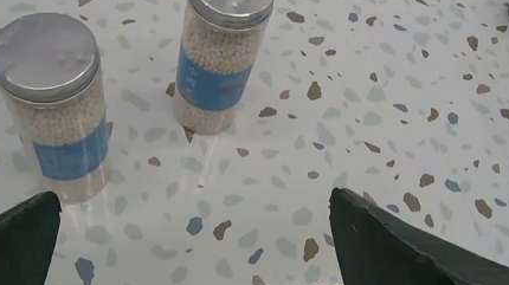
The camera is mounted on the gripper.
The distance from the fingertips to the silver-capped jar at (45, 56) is 6 inches.
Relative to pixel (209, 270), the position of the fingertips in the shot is higher.
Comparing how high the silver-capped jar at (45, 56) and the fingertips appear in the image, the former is higher.
